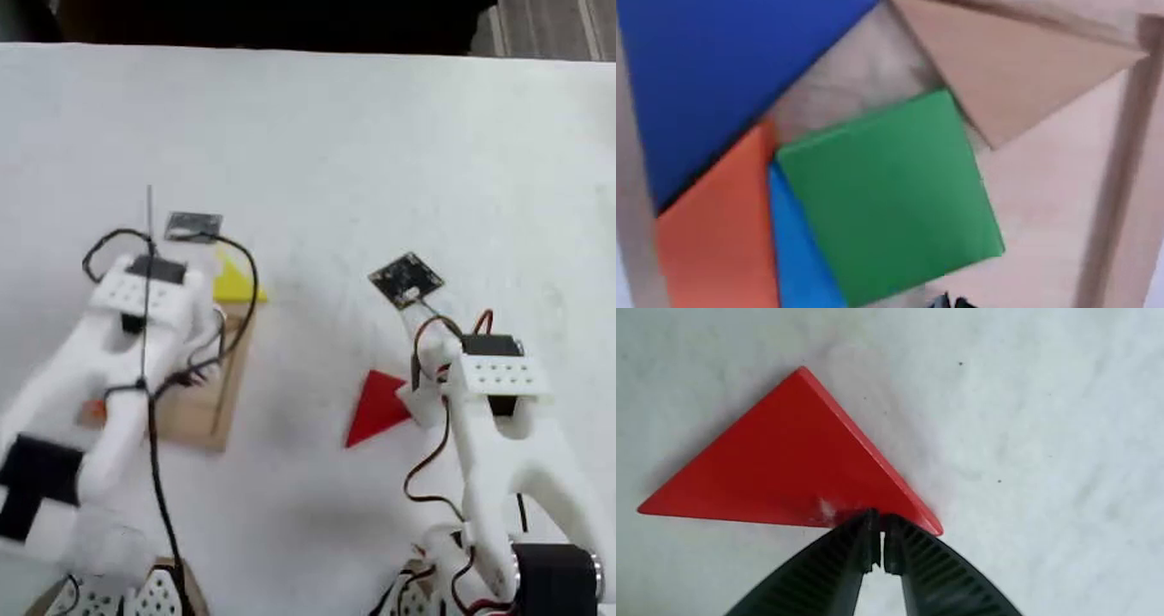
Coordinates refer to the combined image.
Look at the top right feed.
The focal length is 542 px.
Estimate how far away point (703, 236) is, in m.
0.117
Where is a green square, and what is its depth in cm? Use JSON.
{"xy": [894, 194], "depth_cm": 10.9}
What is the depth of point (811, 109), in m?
0.111
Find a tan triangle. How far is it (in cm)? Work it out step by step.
Pixel: (1011, 64)
Endpoints: (989, 146), (1018, 19)
Size in the image = sqrt((1018 - 989)^2 + (146 - 19)^2) = 130 px
Actual size ≈ 2.4 cm
Distance from the camera = focal length * actual size / size in the image = 542 * 2.4 / 130 = 10.0 cm
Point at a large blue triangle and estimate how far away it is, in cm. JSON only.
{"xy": [721, 64], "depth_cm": 10.1}
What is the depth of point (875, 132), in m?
0.103
